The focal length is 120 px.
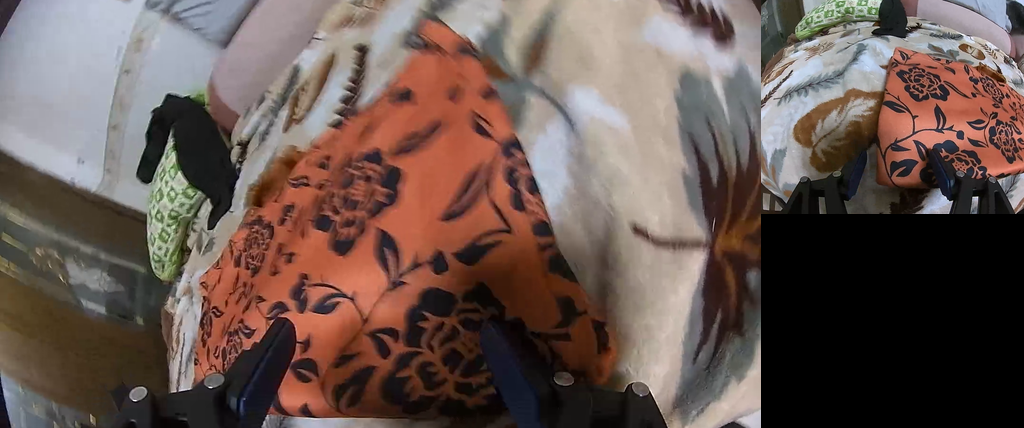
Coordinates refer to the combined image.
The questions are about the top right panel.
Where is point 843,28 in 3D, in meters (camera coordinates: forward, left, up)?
(0.395, 0.208, 0.339)

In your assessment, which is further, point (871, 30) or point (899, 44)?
point (871, 30)

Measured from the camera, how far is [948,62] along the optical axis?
0.691ft

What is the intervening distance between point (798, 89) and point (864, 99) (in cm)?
16.3

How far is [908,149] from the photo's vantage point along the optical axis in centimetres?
10.6

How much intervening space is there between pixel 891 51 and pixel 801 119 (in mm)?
233

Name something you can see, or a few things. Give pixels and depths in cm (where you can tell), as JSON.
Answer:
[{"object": "black garment", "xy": [892, 15]}, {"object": "floral blanket", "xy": [820, 83], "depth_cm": 19.6}]

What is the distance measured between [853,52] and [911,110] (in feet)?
0.593

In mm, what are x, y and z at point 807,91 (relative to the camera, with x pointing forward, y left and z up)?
(183, 162, 34)

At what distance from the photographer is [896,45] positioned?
29.5cm

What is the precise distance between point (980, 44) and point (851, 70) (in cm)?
63.6

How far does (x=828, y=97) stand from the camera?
17.3cm

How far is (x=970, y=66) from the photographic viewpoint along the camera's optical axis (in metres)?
0.212

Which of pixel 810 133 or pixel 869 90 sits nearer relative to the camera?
pixel 810 133

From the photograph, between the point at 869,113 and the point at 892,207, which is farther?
the point at 869,113

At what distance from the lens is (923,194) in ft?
0.321

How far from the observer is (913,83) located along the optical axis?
0.163m

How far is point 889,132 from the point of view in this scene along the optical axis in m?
0.113
